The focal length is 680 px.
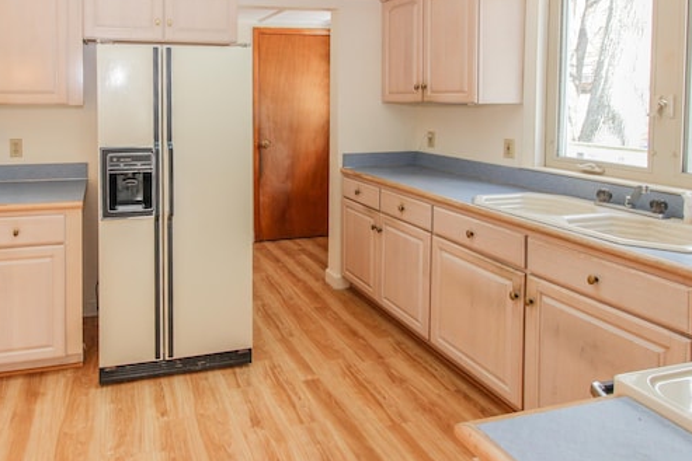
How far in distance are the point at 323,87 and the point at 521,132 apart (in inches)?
123

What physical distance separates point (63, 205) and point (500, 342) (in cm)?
208

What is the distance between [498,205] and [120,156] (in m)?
1.78

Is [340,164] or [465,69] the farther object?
[340,164]

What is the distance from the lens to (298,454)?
8.48 feet

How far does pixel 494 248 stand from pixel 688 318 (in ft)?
3.23

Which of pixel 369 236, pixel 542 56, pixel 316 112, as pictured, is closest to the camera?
pixel 542 56

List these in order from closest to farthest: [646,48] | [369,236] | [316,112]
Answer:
1. [646,48]
2. [369,236]
3. [316,112]

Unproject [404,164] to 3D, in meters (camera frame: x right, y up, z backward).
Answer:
(0.41, 0.46, -4.73)

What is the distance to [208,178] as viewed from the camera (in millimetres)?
3268

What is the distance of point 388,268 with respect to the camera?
3.98 m

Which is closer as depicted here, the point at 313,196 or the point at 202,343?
the point at 202,343

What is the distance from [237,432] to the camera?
2.75 m

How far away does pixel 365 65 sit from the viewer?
4.57m

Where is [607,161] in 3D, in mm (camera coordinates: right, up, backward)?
(1206, 319, -3201)

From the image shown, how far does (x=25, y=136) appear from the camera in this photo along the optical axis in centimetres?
378

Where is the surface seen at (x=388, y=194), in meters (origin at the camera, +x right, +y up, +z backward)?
(0.24, 0.21, -3.94)

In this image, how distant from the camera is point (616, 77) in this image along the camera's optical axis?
314 cm

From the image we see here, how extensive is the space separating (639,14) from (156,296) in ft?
8.28

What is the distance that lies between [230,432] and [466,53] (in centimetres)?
225

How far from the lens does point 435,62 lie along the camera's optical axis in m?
3.91

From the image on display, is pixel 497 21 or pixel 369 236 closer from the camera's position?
pixel 497 21

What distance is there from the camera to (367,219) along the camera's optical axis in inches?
168
